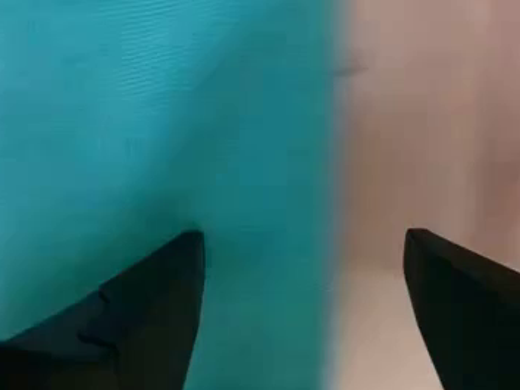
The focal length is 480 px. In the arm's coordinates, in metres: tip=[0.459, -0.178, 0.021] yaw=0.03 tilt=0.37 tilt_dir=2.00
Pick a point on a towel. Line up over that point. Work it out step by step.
Towel: pixel (58, 78)
Spot straight below the gripper: (314, 245)
Gap right in the image ≈ -0.065 m
Gap up in the image ≈ 0.043 m
Image right, in the arm's axes = (cos(yaw), sin(yaw)) = (cos(0.03), sin(0.03)) = (1.000, 0.030)
Image up, in the arm's axes = (-sin(yaw), cos(yaw)) = (-0.030, 1.000)
Move = gap right × image right + gap up × image up = -0.065 × (1.000, 0.030) + 0.043 × (-0.030, 1.000) = (-0.066, 0.041) m
New position = tip + move = (0.459, -0.178) + (-0.066, 0.041) = (0.393, -0.137) m
Length of the move = √((-0.066)² + 0.041²) = 0.078 m
Already lined up (within 0.02 m)? 0.078 ≥ 0.02, so no
